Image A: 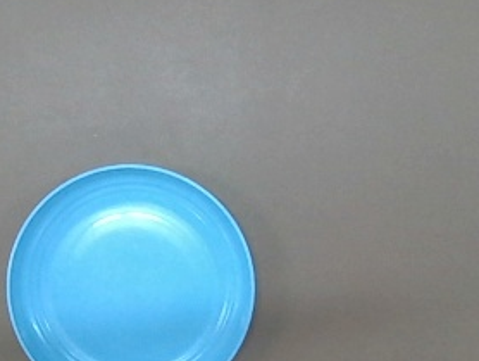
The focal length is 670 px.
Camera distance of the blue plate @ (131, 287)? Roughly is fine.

~539 millimetres

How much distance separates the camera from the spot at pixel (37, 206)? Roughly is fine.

~509 millimetres

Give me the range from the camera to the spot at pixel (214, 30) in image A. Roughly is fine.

~553 millimetres

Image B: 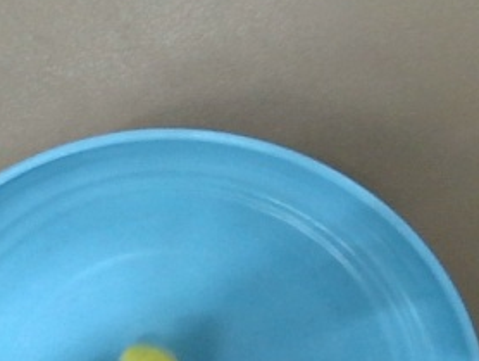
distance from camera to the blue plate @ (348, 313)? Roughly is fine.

~216 millimetres

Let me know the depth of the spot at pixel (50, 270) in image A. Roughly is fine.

~529 millimetres

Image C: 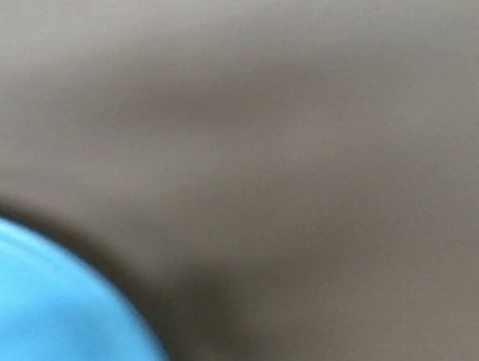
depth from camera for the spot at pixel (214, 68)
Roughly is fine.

~232 millimetres

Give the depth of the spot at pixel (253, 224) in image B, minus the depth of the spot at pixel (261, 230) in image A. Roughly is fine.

-346 millimetres

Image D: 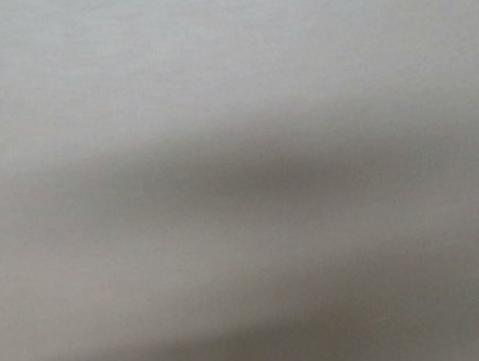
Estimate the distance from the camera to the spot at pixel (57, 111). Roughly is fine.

~238 millimetres

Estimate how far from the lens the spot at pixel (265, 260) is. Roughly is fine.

~248 millimetres

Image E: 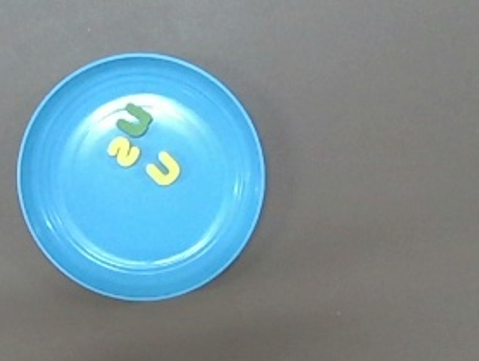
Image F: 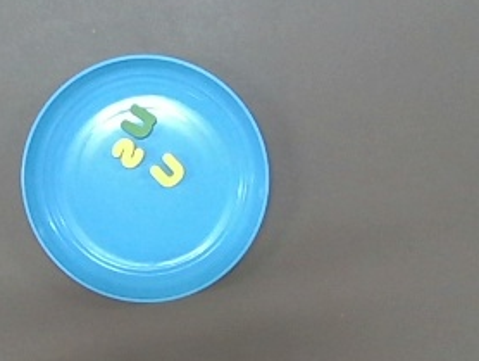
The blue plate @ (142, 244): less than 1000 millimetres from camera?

Yep

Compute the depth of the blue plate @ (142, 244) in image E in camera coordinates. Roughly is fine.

~552 millimetres

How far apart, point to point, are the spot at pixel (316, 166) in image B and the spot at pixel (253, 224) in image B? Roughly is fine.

~30 millimetres

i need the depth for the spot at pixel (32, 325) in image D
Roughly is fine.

~250 millimetres

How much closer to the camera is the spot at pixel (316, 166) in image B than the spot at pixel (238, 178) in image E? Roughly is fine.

361 millimetres

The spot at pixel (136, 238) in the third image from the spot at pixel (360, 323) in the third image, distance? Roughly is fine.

~93 millimetres

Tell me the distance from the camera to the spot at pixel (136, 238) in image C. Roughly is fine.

~245 millimetres

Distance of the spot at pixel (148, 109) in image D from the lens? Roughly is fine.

~239 millimetres

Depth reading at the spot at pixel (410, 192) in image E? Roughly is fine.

~581 millimetres

